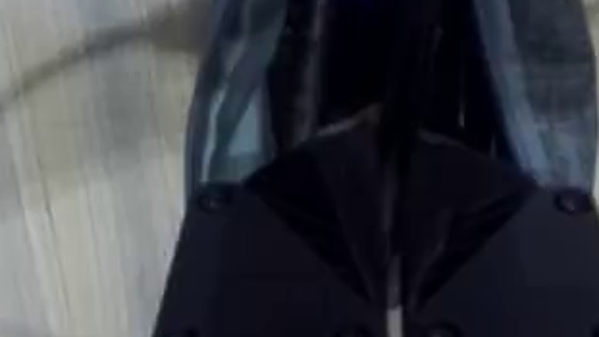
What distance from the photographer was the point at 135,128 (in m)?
0.26

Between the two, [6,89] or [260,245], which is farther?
[6,89]

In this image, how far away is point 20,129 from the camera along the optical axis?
10.45 inches

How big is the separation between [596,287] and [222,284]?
7.2 centimetres

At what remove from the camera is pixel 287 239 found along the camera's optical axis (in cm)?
14.9

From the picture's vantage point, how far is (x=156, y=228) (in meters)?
0.27

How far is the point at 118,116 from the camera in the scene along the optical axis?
263mm

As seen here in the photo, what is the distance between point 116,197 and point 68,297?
4.4 centimetres

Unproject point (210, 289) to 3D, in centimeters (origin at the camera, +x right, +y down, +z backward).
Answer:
(-1.6, 2.3, -14.0)

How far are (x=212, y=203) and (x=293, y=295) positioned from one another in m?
0.04

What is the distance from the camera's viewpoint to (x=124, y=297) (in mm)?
282

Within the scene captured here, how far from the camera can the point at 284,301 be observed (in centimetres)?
13.5

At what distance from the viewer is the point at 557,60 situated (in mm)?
176

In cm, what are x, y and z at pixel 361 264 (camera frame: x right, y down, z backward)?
(1.2, 1.9, -14.1)

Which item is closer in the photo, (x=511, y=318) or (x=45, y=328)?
(x=511, y=318)

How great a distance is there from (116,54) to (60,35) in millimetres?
20

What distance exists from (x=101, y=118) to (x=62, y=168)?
2.4 centimetres

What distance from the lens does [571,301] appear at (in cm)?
13.0

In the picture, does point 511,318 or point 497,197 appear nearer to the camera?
point 511,318

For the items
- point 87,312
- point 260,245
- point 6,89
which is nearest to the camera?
point 260,245

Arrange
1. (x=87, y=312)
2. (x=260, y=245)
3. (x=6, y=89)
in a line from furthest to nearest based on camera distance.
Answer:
(x=87, y=312) > (x=6, y=89) > (x=260, y=245)

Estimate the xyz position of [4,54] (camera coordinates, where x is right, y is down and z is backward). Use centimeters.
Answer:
(-10.2, -4.0, -25.8)

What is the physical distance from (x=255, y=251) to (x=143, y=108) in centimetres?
13.0
